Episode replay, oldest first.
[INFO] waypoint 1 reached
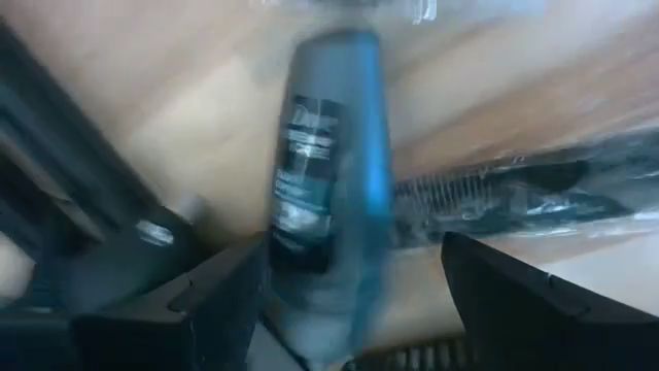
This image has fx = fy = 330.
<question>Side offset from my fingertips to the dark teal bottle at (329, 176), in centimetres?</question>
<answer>Left 1.1 centimeters</answer>
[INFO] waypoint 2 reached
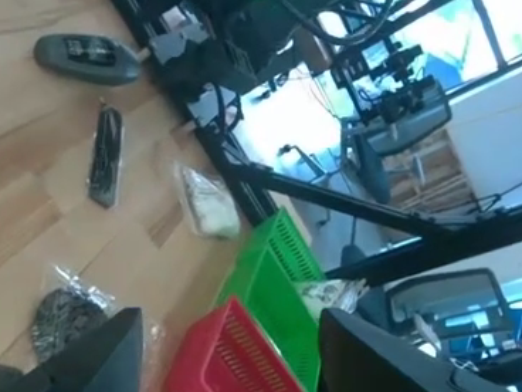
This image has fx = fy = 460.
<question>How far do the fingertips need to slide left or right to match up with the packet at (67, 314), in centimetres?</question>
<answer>Left 11.0 centimeters</answer>
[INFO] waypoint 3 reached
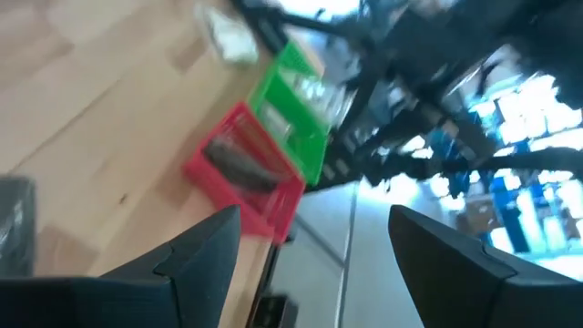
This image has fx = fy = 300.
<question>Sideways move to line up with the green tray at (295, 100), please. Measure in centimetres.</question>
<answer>Left 0.8 centimeters</answer>
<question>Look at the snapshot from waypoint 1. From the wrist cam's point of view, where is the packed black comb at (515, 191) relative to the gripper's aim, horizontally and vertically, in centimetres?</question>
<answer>Right 5.4 centimeters, up 1.5 centimeters</answer>
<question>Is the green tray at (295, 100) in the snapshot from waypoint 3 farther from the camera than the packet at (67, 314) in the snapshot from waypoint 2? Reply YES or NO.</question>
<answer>YES</answer>
